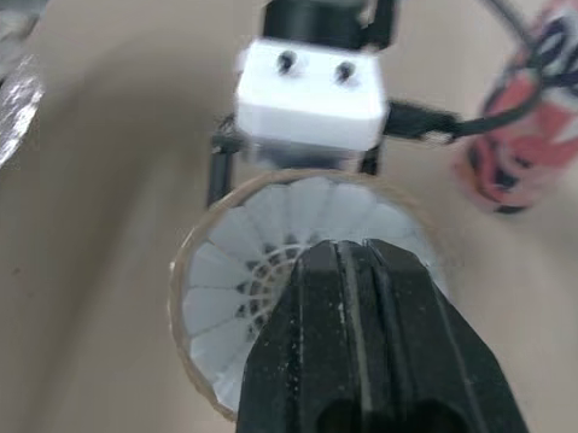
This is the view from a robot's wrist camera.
1. Checking: how far is the shuttlecock at (238, 269) from my camera right now? Use a full sentence.
From the viewpoint of this photo, the shuttlecock at (238, 269) is 12.6 cm away.
2. How far is the shuttlecock at (238, 269) from the point at (526, 204)? Use a full sentence.
The actual distance between the shuttlecock at (238, 269) and the point at (526, 204) is close to 24.3 cm.
3. How much farther from the camera is the point at (5, 257) than the point at (244, 282)? Use a full sentence.
The difference in camera distance, the point at (5, 257) minus the point at (244, 282), is 12.8 cm.
4. Can you tell me which is farther away, the point at (214, 223) or the point at (526, 204)? Use a full sentence.
When the point at (214, 223) and the point at (526, 204) are compared by camera distance, the farther is the point at (526, 204).
